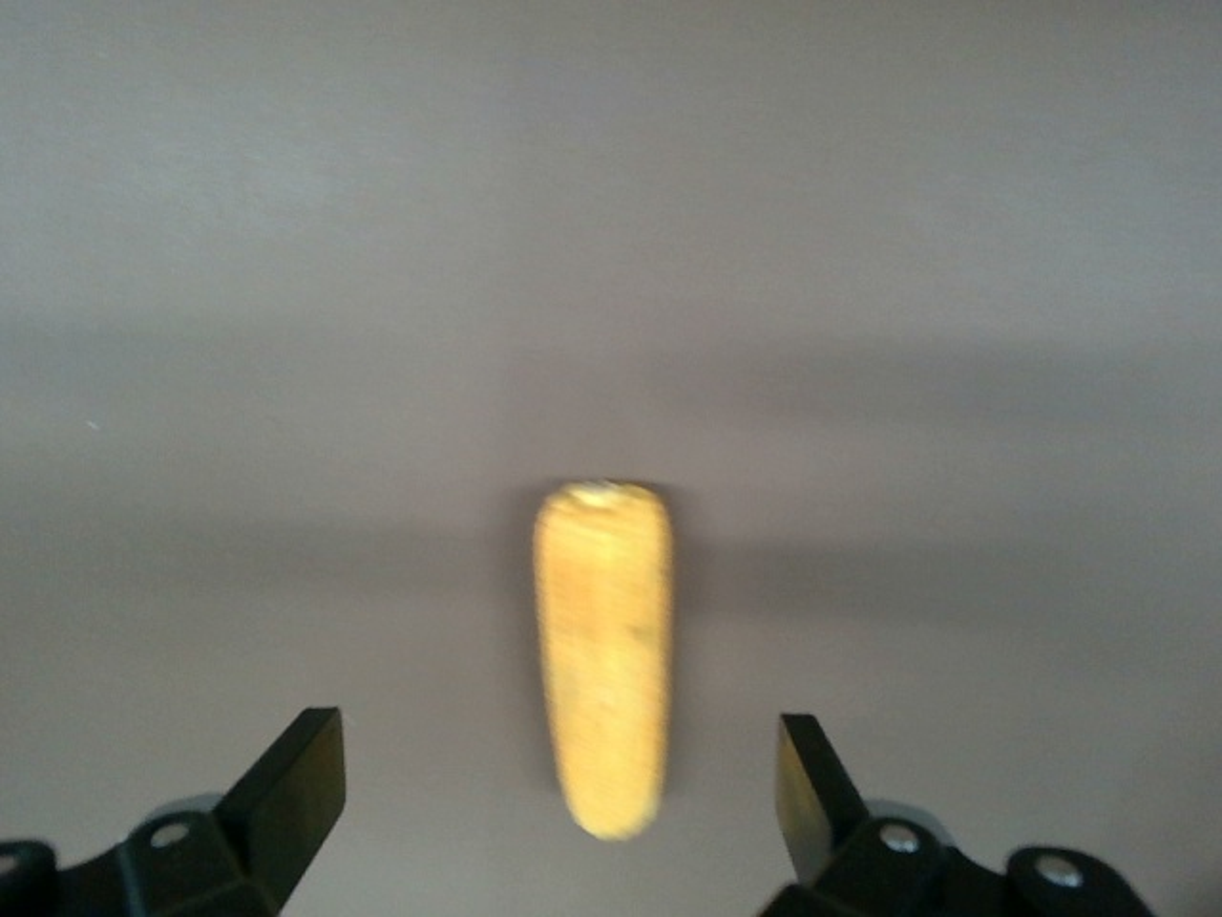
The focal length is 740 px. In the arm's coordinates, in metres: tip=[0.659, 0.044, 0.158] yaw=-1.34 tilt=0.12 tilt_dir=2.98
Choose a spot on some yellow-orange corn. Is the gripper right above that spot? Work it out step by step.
Yellow-orange corn: at (600, 533)
Where the gripper would land: (596, 555)
Error right in the picture ≈ 0.002 m
Error up in the picture ≈ 0.008 m
Picture right, in the arm's axes = (cos(yaw), sin(yaw)) = (cos(-1.34), sin(-1.34)) = (0.229, -0.973)
Picture up, in the arm's axes = (-sin(yaw), cos(yaw)) = (0.973, 0.229)
Move = error right · picture right + error up · picture up = 0.002 · (0.229, -0.973) + 0.008 · (0.973, 0.229) = (0.008, 0.000) m
Goal = tip + move = (0.659, 0.044) + (0.008, 0.000) = (0.667, 0.044) m
Distance to move = √(0.008² + 0.000²) = 0.008 m
Lined up (within 0.02 m)? 0.008 < 0.02, so yes
